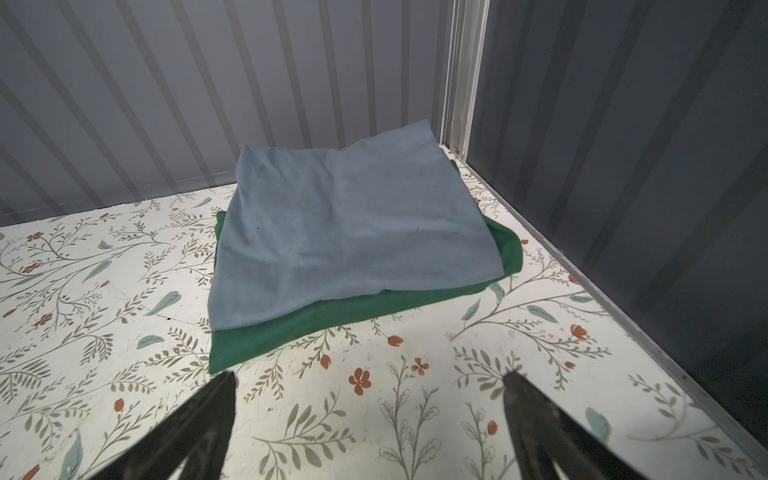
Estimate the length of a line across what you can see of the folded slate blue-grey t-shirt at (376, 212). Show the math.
Actual span ≈ 25.0 cm
Edges: (218, 242), (470, 195)
Span in pixels = √((470 − 218)² + (242 − 195)²) = 256 px
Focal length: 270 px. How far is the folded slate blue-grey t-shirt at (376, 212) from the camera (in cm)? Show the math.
Depth = focal length × actual span / span in pixels = 270 × 25.0 / 256 = 26.4 cm
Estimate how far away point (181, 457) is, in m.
0.068
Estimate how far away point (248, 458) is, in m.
0.172
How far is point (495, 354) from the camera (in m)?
0.205
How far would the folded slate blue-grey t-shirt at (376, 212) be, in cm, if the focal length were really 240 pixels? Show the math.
Depth = focal length × actual span / span in pixels = 240 × 25.0 / 256 = 23.4 cm
